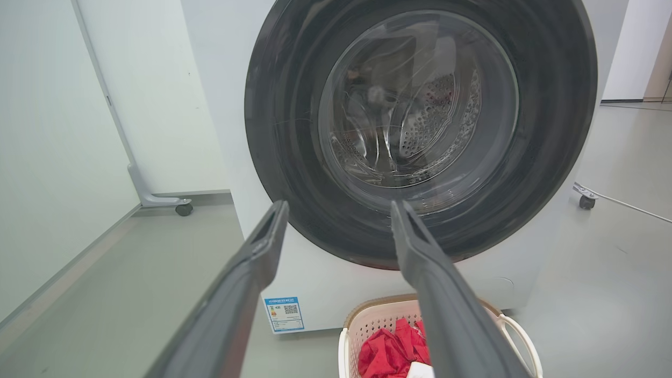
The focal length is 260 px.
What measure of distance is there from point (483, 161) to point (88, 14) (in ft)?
4.176

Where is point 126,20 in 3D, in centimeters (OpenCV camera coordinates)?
(-70.1, -56.4, 86.2)

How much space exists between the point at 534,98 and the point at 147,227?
4.279 feet

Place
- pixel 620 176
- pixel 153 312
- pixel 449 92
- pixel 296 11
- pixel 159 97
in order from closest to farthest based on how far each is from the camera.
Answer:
pixel 296 11 < pixel 449 92 < pixel 153 312 < pixel 159 97 < pixel 620 176

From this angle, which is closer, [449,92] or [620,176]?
[449,92]

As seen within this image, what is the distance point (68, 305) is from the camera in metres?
0.716

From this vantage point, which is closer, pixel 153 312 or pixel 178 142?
pixel 153 312

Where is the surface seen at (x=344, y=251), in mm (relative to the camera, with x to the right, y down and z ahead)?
(14, 107, 447)

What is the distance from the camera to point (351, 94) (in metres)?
0.389

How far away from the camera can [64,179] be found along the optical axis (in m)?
0.719

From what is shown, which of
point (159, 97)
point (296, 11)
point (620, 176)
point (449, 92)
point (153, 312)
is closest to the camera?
point (296, 11)

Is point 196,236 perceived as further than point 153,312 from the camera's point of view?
Yes

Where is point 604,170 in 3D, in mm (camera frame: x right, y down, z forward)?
(1402, -101, 1309)

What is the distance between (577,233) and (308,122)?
1056mm

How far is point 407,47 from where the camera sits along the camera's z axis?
0.354 meters

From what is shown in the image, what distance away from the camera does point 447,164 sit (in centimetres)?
45.5

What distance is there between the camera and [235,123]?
0.386 meters

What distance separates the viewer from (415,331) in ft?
1.613

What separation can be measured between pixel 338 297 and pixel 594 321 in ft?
2.088

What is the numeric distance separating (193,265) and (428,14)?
3.022 feet

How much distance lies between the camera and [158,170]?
3.671 ft

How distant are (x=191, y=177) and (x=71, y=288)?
0.551 m

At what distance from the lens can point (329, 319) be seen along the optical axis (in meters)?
0.571
